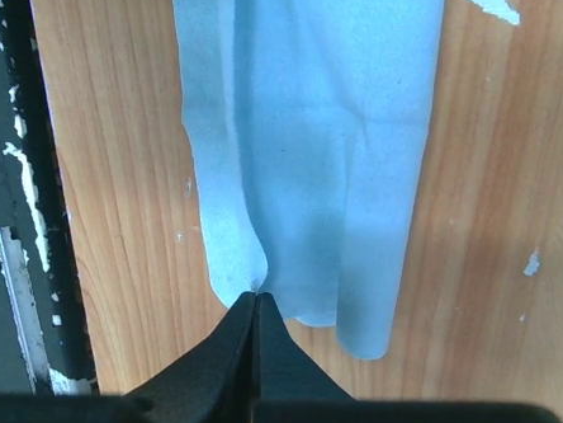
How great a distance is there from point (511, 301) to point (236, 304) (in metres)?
0.072

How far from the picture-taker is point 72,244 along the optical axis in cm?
18.0

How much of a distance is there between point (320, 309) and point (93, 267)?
77mm

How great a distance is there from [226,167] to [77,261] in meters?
0.067

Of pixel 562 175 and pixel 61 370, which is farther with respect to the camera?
pixel 61 370

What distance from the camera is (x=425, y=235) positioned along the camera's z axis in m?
0.142

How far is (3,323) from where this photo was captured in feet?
0.668

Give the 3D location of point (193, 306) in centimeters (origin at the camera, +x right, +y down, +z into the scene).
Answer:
(-2.8, 3.0, 17.3)

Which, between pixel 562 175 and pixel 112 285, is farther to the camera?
pixel 112 285

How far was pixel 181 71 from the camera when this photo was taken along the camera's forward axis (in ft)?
0.468

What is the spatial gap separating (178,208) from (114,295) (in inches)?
1.69

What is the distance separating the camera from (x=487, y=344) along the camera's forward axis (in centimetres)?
14.9

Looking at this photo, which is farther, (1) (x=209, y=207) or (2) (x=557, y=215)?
(1) (x=209, y=207)

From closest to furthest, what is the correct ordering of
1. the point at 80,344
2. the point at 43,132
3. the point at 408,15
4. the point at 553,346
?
the point at 408,15 → the point at 553,346 → the point at 43,132 → the point at 80,344

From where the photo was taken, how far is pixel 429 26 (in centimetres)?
12.2

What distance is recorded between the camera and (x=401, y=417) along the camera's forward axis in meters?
0.032

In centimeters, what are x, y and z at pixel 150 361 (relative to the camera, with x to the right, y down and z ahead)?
(-4.6, 5.2, 18.8)

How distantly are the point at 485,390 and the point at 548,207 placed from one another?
0.057m

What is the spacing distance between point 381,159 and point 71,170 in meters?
0.094

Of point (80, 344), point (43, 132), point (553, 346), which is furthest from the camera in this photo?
point (80, 344)

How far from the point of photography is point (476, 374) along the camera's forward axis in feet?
0.503

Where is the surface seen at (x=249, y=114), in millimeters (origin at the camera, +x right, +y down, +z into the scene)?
(-8, -25, 142)

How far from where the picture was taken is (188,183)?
0.514 feet
